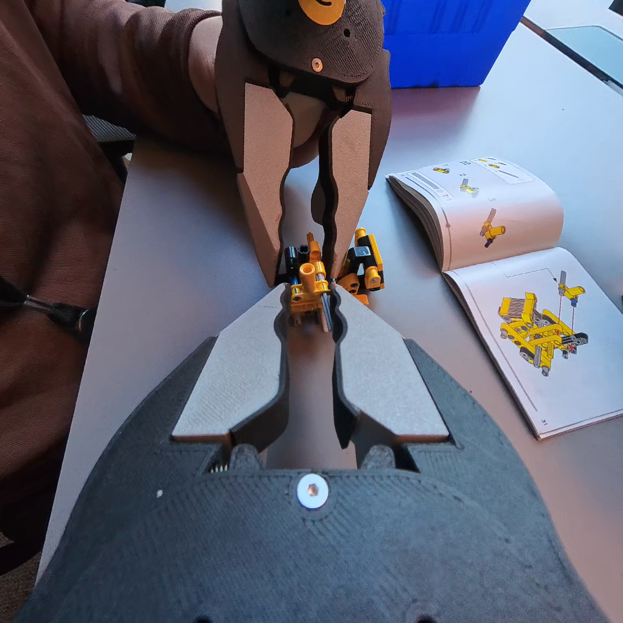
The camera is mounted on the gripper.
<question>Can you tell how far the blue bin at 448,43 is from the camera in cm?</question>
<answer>29.2 cm</answer>
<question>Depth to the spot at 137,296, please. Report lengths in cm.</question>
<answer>19.5 cm</answer>
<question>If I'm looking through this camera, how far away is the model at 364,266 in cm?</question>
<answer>16.2 cm</answer>
